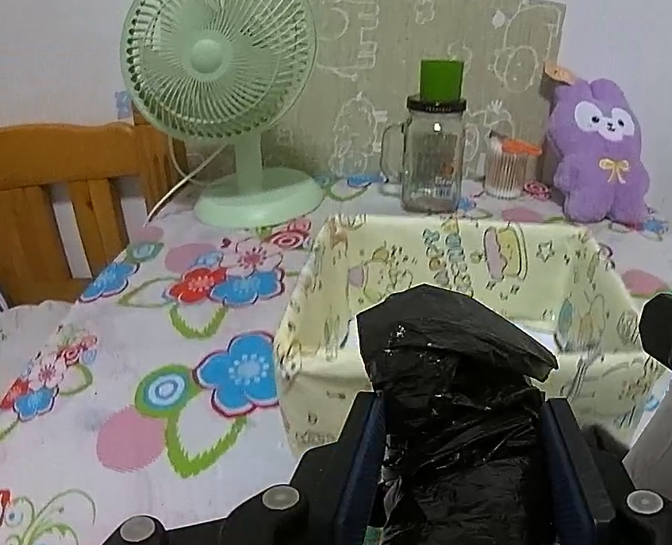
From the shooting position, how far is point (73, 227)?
81.3 cm

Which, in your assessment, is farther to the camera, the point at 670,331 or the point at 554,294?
the point at 554,294

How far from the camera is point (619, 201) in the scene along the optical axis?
54.7 centimetres

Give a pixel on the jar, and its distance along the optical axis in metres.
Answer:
[435, 156], 0.558 metres

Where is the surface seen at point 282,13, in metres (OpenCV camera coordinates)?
(-0.065, -0.253, 0.437)

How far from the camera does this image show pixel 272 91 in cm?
48.7

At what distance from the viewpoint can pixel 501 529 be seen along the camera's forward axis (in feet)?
0.26

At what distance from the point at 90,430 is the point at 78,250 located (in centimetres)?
62.5

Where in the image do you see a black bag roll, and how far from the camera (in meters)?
(458, 441), 0.098 meters

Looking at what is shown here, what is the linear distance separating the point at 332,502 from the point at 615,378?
0.19 m

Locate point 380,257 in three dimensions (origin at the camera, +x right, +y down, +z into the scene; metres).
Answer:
(0.032, -0.011, 0.357)

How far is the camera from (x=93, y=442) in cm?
30.5

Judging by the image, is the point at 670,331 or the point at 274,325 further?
the point at 274,325

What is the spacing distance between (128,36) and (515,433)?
527 mm

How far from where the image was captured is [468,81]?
64.6 cm

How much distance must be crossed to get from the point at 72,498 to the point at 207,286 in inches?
10.02

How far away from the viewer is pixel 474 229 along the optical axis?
0.34m

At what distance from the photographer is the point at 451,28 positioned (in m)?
0.61

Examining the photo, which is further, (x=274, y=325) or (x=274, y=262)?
(x=274, y=262)
